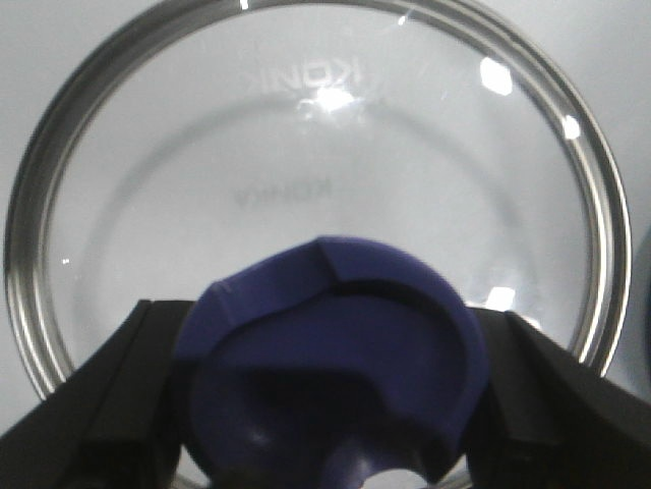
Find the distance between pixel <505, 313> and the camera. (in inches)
Approximately 4.0 inches.
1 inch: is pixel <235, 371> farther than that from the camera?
Yes.
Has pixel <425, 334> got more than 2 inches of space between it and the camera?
Yes.
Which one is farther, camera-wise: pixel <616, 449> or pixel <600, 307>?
That would be pixel <600, 307>.
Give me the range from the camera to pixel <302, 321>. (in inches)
Depth: 3.0 inches.
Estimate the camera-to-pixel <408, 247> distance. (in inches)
It's about 7.0 inches away.
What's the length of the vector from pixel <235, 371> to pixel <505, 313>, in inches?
Somewhere around 2.2 inches.
